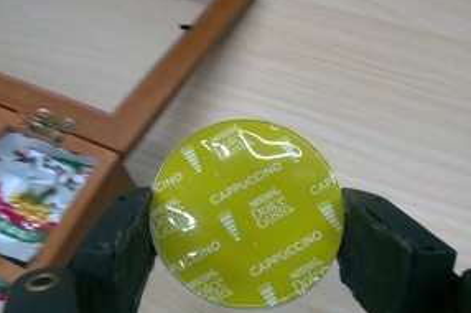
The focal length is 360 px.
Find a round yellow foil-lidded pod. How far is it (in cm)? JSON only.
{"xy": [246, 201], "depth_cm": 8.3}
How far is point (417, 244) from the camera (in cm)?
6.6
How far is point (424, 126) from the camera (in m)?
0.225
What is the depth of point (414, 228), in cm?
7.2
